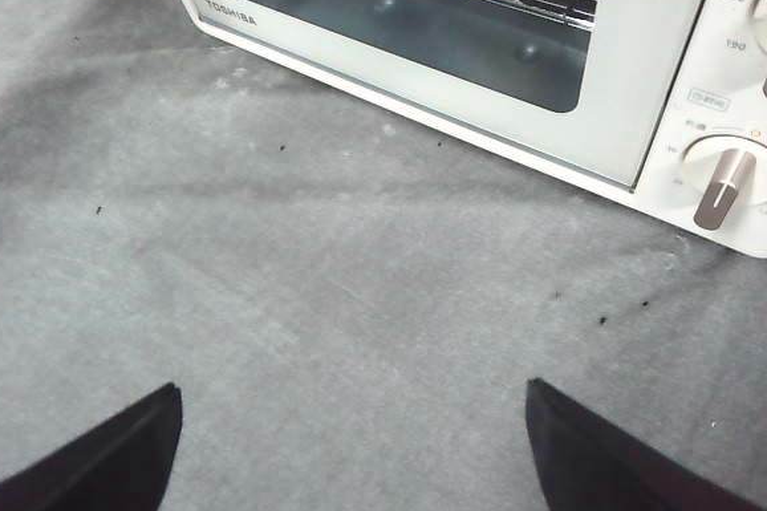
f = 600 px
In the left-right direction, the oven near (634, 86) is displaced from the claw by 107 mm to the right.
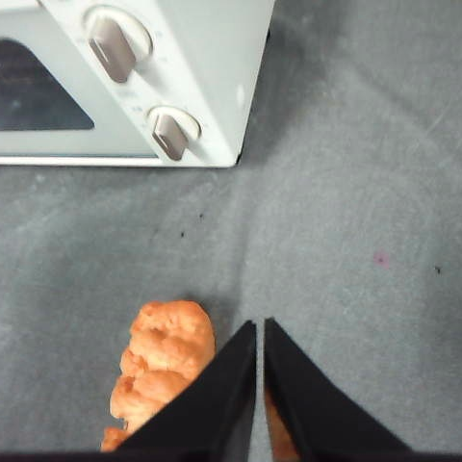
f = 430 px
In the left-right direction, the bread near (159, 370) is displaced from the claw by 60 mm to the left.
